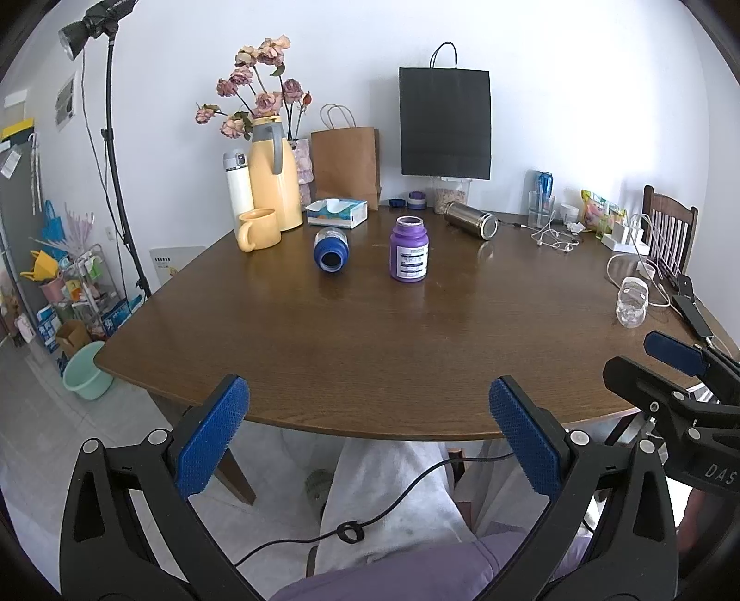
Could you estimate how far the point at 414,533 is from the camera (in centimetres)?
23.2

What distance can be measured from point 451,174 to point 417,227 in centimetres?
39.8

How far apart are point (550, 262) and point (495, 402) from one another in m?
0.58

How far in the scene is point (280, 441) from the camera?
1014 mm

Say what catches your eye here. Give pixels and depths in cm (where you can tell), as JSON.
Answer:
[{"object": "light stand", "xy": [113, 156]}, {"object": "mint basin", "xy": [85, 369]}, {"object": "wooden table", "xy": [370, 351], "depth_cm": 33.8}]

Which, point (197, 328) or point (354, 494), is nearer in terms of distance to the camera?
point (354, 494)

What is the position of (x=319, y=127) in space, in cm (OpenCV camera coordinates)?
(-15.5, -54.0, 79.3)

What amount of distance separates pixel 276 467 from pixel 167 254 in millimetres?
1087

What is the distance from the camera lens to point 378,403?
274 mm

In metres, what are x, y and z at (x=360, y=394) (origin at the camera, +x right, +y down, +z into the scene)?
(-0.008, 0.102, 0.283)

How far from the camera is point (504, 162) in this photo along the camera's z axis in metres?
0.78

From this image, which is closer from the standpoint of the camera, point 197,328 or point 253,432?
point 197,328

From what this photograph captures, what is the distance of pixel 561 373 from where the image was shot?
28.1 centimetres

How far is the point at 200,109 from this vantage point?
62.2cm

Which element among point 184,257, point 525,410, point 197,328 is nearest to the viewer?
point 525,410

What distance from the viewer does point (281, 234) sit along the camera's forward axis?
701 mm

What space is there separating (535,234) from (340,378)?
0.68 meters

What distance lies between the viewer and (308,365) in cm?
31.9
